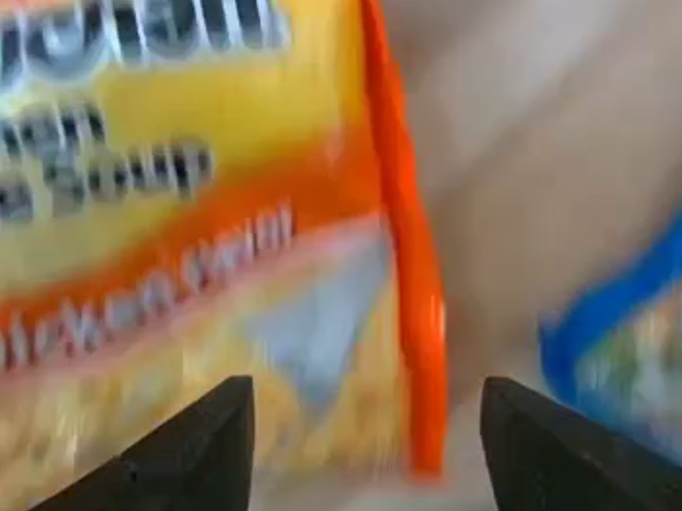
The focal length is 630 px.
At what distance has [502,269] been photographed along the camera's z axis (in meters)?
0.15

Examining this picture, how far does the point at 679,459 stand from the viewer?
5.44 inches

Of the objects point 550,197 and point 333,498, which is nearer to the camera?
point 550,197

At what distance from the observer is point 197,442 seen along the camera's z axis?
0.251 feet

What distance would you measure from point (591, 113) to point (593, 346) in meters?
0.05

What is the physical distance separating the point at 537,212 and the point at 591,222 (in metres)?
0.01

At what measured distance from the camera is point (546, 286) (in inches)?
5.93

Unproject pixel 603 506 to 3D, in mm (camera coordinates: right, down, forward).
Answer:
(29, 28, 69)

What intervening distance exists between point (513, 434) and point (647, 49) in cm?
9.1

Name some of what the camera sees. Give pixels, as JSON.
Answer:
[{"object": "orange-edged chicken packet", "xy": [74, 230]}]

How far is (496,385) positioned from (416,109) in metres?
0.06

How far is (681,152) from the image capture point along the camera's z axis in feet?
0.47

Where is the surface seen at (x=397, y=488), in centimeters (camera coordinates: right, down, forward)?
(1.5, 6.2, 16.4)

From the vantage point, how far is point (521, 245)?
0.15 m

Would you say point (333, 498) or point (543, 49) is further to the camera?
point (333, 498)

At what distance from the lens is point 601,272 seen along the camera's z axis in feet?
0.49

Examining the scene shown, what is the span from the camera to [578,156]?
0.466 ft
